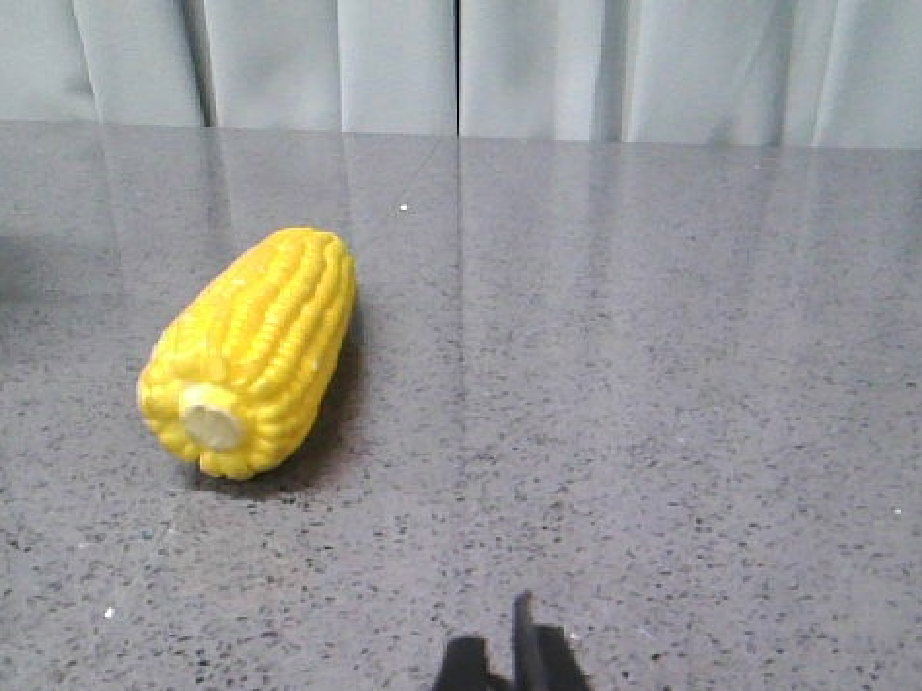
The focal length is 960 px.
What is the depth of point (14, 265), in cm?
46.1
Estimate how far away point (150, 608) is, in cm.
24.2
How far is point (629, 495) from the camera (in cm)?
29.0
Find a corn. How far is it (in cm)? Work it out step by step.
Pixel: (238, 370)
Endpoints: (183, 310), (328, 382)
Span in pixels = sqrt((328 - 183)^2 + (382 - 310)^2) = 162 px
Actual span ≈ 4.9 cm
Depth = focal length * actual span / span in pixels = 960 * 4.9 / 162 = 29.0 cm
